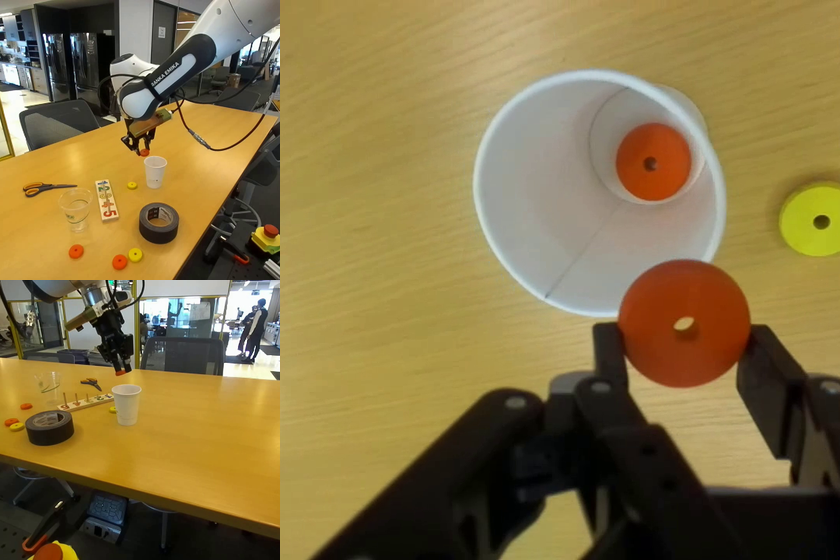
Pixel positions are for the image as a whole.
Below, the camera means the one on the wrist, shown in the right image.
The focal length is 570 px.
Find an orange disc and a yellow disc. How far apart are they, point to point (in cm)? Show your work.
Orange disc: pixel (684, 299), depth: about 16.0 cm
Yellow disc: pixel (803, 218), depth: about 27.5 cm
Gap across the image: about 8.6 cm
Depth gap = 27.5 - 16.0 = 11.5 cm
Total distance = sqrt(gap across the image^2 + depth gap^2) = sqrt(8.6^2 + 11.5^2) = 14.4 cm
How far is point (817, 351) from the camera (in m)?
0.311
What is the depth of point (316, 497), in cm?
50.2
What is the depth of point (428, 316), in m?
0.382
